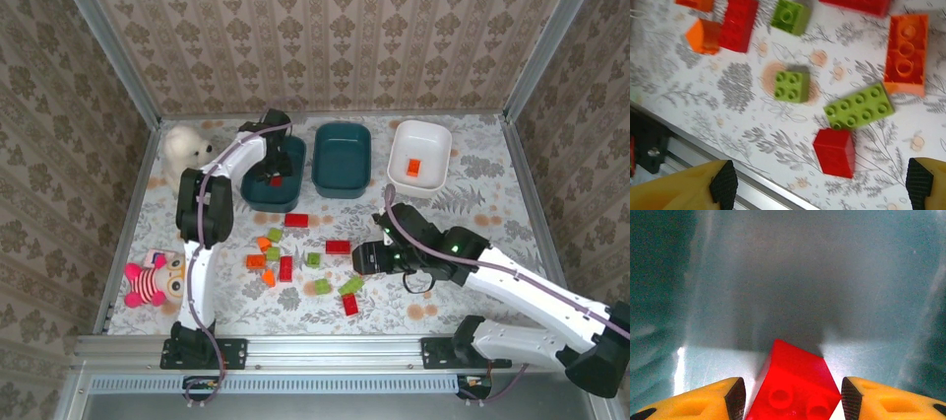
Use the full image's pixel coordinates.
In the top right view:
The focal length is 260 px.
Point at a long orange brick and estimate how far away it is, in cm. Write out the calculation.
Position in the image: (906, 54)
Opposite edges: (904, 91), (908, 14)
Span in the image = sqrt((908 - 904)^2 + (91 - 14)^2) = 77 px
Physical span ≈ 6.7 cm
Distance from the camera = focal length * physical span / span in the image = 260 * 6.7 / 77 = 22.6 cm
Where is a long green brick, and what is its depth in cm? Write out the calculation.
Position in the image: (860, 106)
Opposite edges: (829, 121), (888, 97)
Span in the image = sqrt((888 - 829)^2 + (121 - 97)^2) = 64 px
Physical span ≈ 6.3 cm
Distance from the camera = focal length * physical span / span in the image = 260 * 6.3 / 64 = 25.6 cm
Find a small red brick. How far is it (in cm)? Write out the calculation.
Position in the image: (835, 152)
Opposite edges: (815, 153), (854, 153)
Span in the image = 854 - 815 = 39 px
Physical span ≈ 3.8 cm
Distance from the camera = focal length * physical span / span in the image = 260 * 3.8 / 39 = 25.3 cm
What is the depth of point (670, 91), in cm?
37.1
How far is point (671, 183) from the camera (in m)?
0.071
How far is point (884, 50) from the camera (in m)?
0.247
